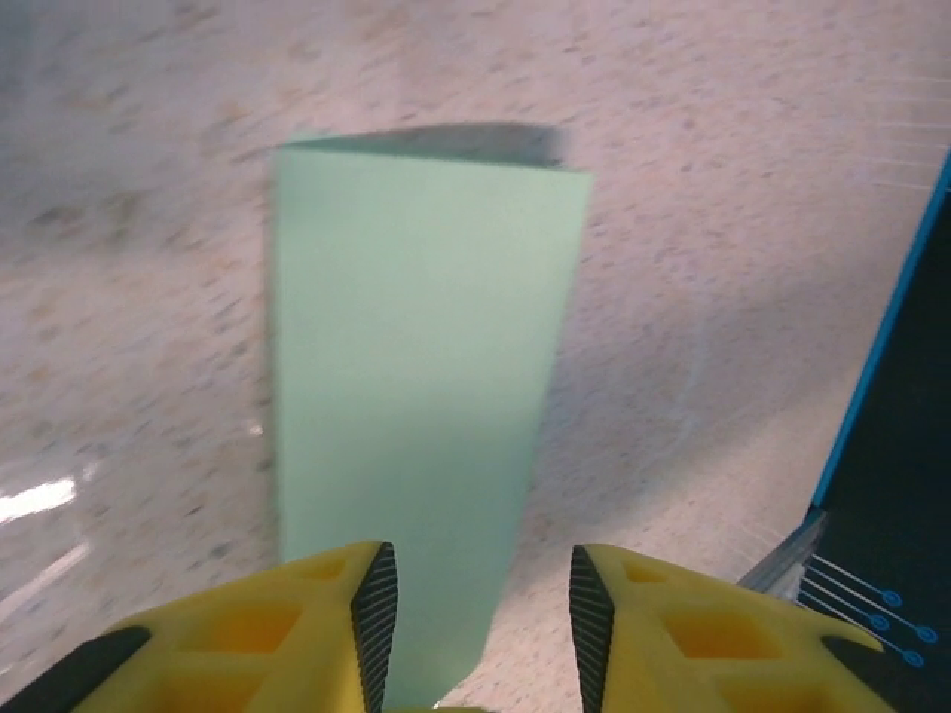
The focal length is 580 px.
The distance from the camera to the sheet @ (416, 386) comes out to 0.18 m.
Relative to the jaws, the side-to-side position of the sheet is 0.02 m to the left.
